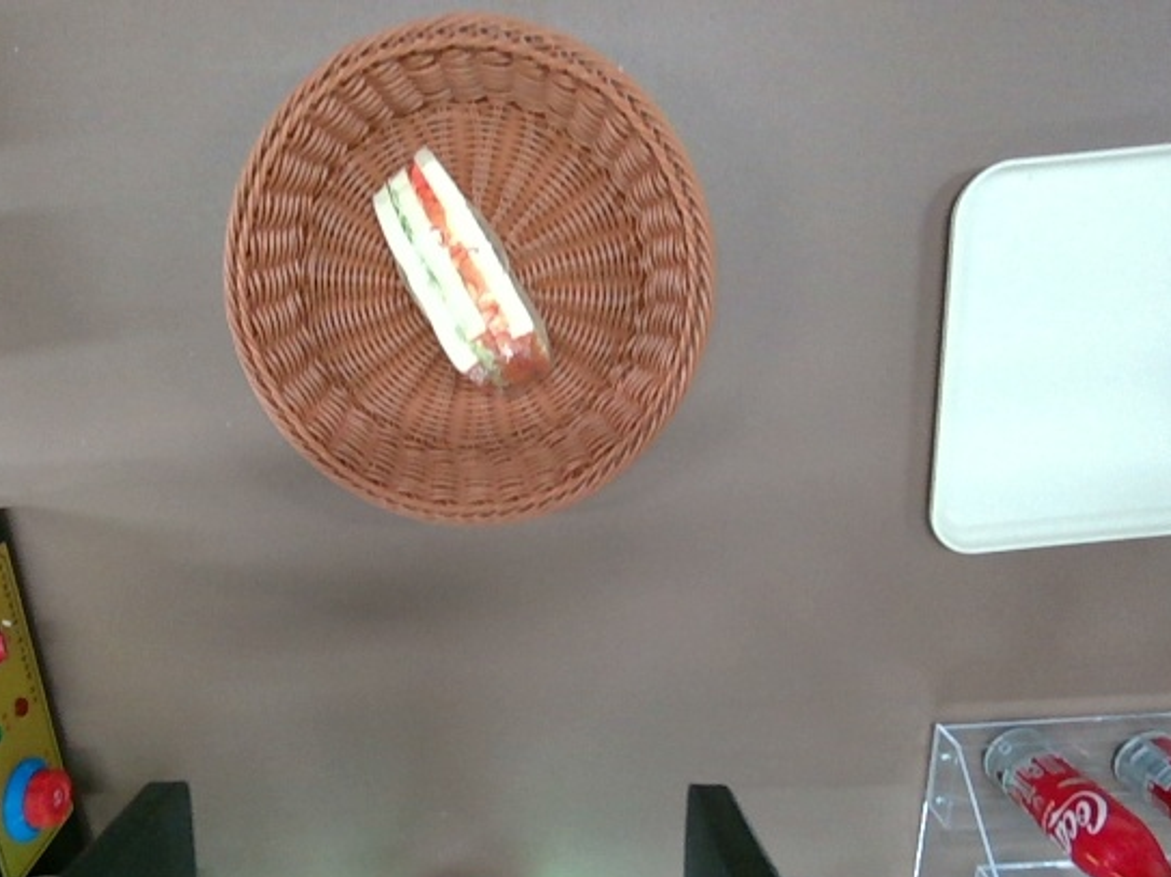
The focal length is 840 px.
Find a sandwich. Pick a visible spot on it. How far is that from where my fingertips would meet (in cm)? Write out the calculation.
Where the fingertips would meet: at (446, 796), depth ≈ 16.3 cm
Sandwich: at (462, 268), depth ≈ 45.8 cm
Forward = object depth - fingertip depth = 45.8 - 16.3 = 29.5 cm
Right of the fingertips ≈ -1.3 cm
Down from the fingertips ≈ -19.5 cm
Straight-line distance = √(forward² + right² + down²) = √(29.5² + (-1.3)² + (-19.5)²) = 35.4 cm
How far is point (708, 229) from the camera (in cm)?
48.9
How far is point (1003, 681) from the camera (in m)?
0.658
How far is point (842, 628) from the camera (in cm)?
64.0
